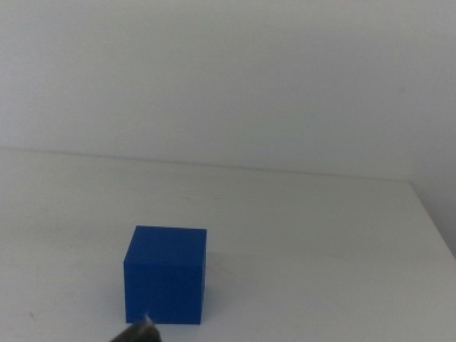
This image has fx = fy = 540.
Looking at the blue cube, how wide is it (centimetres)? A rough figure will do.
about 5 cm

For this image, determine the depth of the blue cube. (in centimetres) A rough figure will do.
about 36 cm

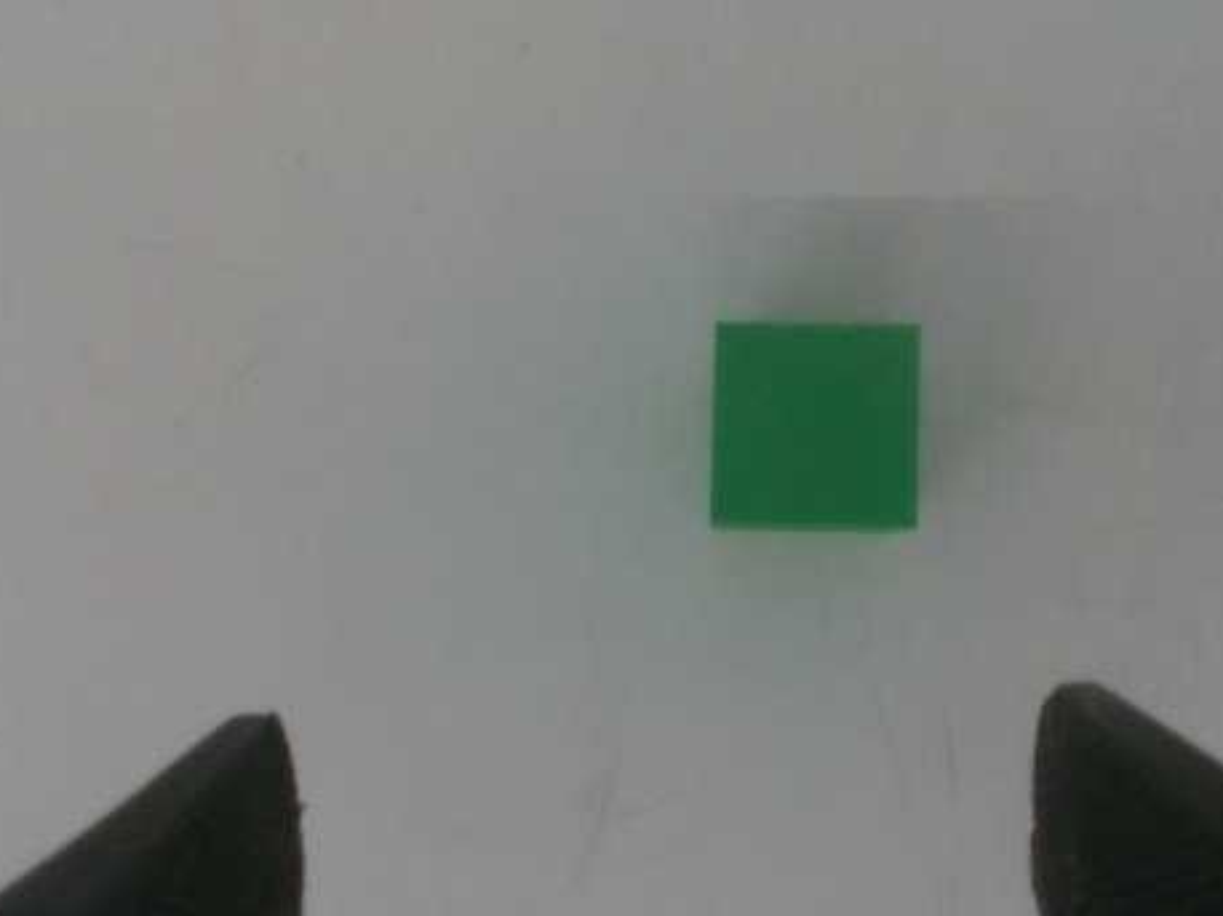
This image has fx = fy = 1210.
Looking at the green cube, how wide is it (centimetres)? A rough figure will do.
about 5 cm

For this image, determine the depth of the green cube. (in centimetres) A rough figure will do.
about 28 cm

